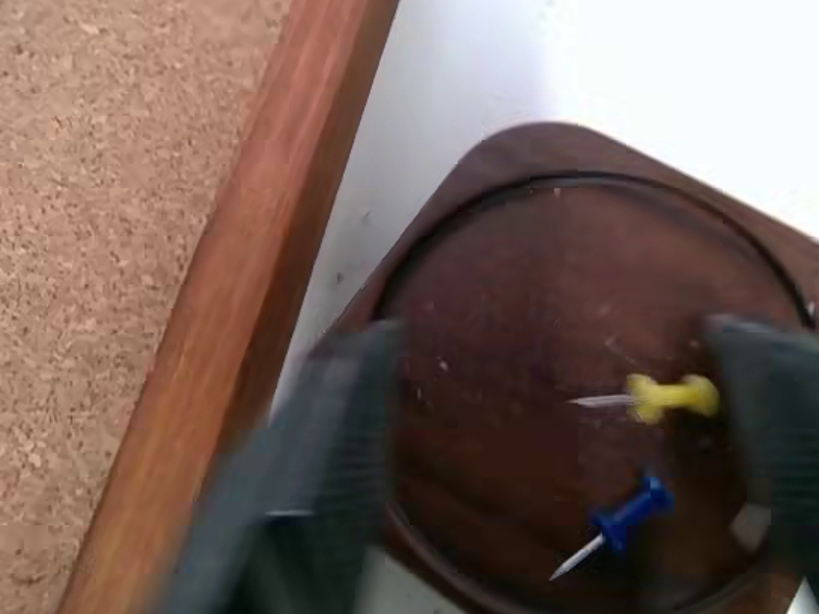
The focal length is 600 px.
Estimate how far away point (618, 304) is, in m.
0.114
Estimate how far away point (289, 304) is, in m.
0.120
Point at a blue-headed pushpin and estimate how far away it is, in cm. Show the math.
Location: (654, 500)
Edge pixels: (560, 575), (662, 483)
Size in the image = sqrt((662 - 560)^2 + (575 - 483)^2) = 137 px
Physical size ≈ 2.3 cm
Depth = focal length * physical size / size in the image = 600 * 2.3 / 137 = 10.1 cm
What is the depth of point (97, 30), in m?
0.148
